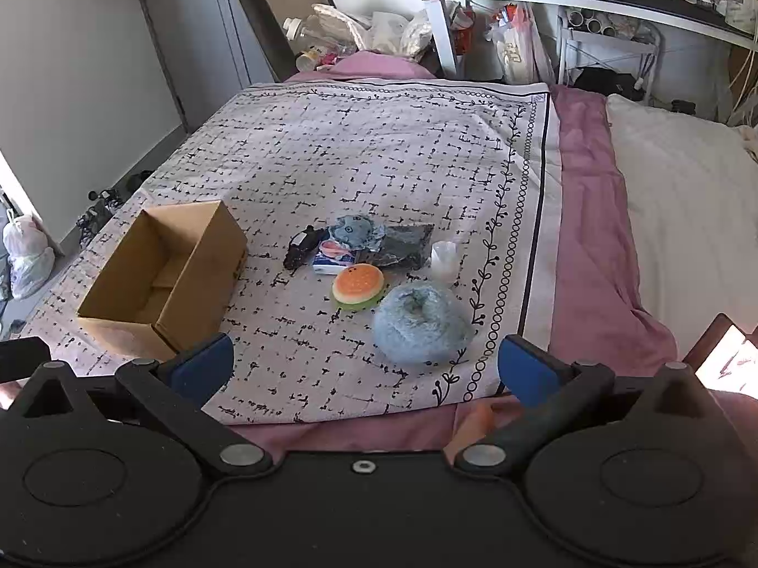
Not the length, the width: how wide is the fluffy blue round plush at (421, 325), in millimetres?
Best guess: 90 millimetres.

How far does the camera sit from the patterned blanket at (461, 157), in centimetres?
Its depth is about 64.5 centimetres.

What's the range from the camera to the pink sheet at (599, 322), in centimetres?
It's roughly 37.5 centimetres from the lens.

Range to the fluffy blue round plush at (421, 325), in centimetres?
Its depth is about 37.0 centimetres.

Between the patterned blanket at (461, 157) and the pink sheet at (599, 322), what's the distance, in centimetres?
35.7 centimetres or so.

